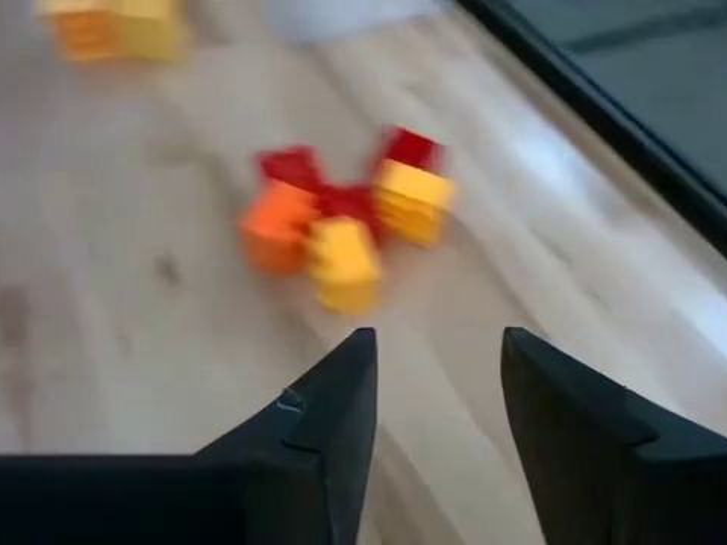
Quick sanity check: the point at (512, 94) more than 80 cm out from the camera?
no

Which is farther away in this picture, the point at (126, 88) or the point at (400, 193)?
the point at (126, 88)

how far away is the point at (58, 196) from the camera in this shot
26.6 cm

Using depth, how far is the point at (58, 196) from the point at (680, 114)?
202.6 cm

